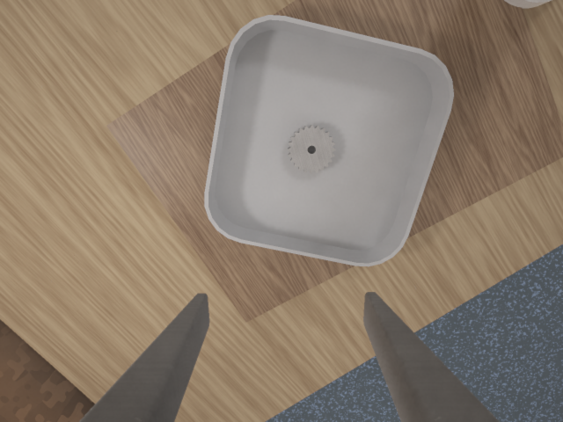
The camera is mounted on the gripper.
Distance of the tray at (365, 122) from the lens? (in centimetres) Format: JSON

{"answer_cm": 37.9}

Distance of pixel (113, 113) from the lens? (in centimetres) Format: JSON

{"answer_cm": 38.2}

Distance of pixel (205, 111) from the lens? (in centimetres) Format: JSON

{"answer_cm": 37.9}

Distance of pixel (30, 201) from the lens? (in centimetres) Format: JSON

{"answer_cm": 41.1}

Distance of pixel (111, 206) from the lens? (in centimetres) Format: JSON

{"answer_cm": 41.2}

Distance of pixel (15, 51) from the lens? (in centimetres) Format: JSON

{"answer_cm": 36.4}

